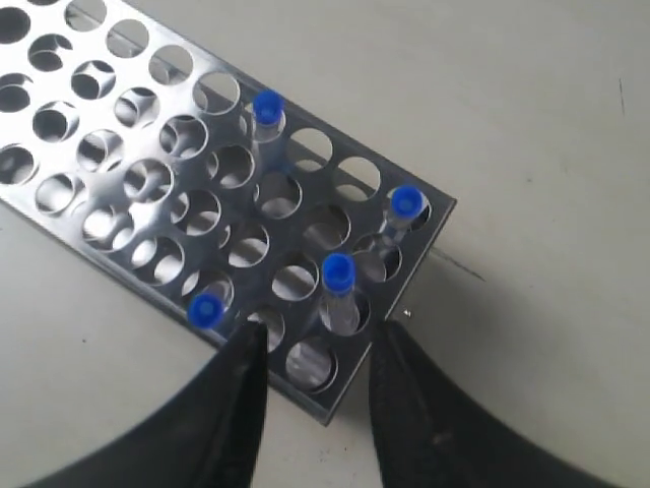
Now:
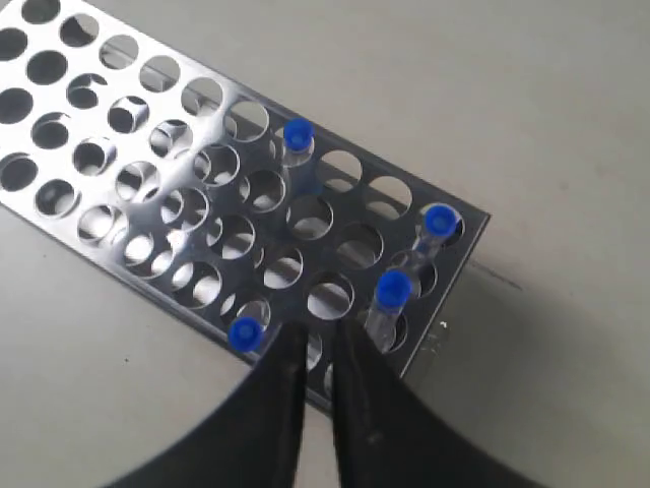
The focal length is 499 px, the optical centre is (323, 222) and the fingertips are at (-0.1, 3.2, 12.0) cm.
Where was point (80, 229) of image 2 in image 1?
[38, 201]
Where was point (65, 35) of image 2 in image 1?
out of view
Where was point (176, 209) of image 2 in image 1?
[139, 186]
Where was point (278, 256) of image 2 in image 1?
[244, 236]
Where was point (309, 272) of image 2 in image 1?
[275, 253]
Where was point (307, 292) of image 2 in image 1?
[271, 274]
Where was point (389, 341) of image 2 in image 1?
[353, 325]
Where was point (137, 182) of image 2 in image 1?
[101, 155]
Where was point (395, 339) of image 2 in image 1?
[358, 323]
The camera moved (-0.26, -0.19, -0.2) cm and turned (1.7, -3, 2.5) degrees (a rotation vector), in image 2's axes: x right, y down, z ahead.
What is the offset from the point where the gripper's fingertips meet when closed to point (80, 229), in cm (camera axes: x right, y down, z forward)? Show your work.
Same point in image 1: (38, 201)
Lens distortion: small
With the camera's turn undone = (38, 201) rotated by (-1.7, 3, -2.5) degrees = (71, 228)
Parallax in x = 71 - 80 = -9 px, too small to triangulate
Depth ≈ 22.8 cm
Right of the camera = (x - centre x) · depth / focal length = (80 - 323) · 22.8 / 499 = -11.1 cm
Down from the camera = (y - centre y) · depth / focal length = (229 - 222) · 22.8 / 499 = 0.3 cm
From the fingertips = (right, down, depth) - fingertips = (-11.1, 0.3, 22.8) - (-0.1, 3.2, 12.0) = (-11.0, -2.9, 10.8) cm
Would the fingertips close on that exact spot? no
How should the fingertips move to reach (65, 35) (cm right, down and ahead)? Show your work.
Same point in image 1: out of view, so can't triangulate
Depth ≈ 26.5 cm
Right of the camera ≈ -13.6 cm
Down from the camera ≈ -9.8 cm
From the fingertips = (right, down, depth) - fingertips = (-13.6, -9.8, 26.5) - (-0.1, 3.2, 12.0) = (-13.5, -13.0, 14.5) cm
Would the fingertips close on that exact spot? no
